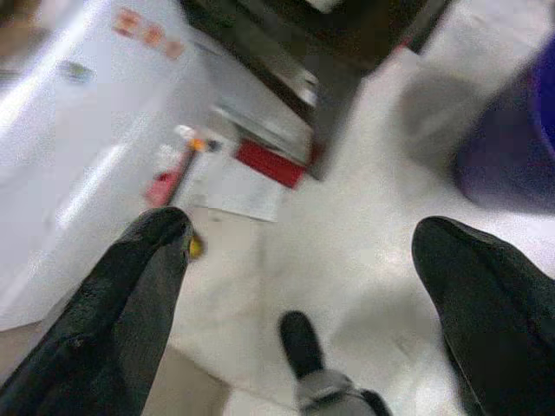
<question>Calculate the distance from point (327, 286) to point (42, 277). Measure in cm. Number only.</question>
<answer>46.9</answer>
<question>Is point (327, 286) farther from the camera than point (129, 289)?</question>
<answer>yes</answer>
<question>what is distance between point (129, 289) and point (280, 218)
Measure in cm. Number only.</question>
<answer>64.7</answer>
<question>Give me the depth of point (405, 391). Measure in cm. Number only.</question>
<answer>65.7</answer>
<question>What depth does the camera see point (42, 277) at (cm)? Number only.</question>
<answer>39.7</answer>
